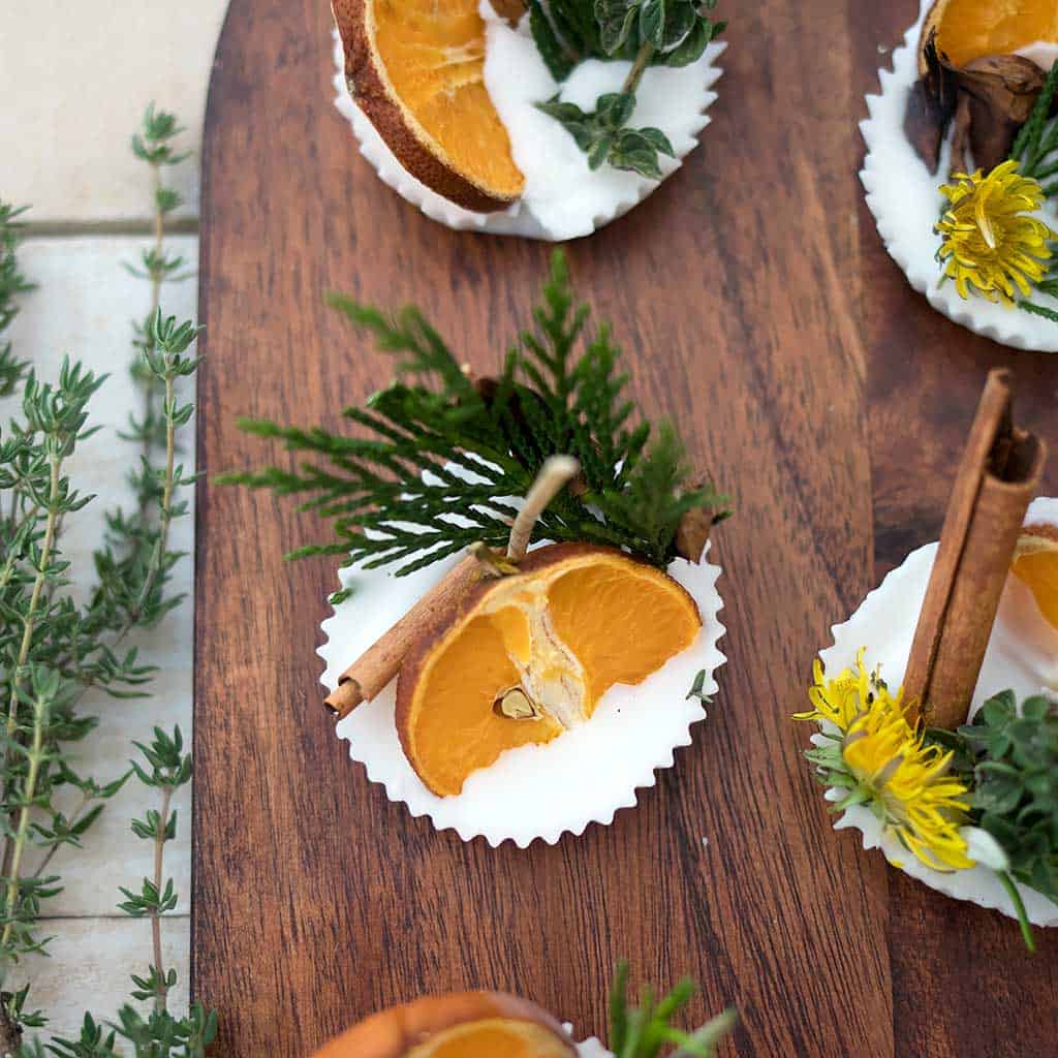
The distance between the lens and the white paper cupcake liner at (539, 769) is 31.5 cm.
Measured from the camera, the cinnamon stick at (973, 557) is 27.8 cm away.
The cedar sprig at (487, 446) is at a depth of 29.2 cm.
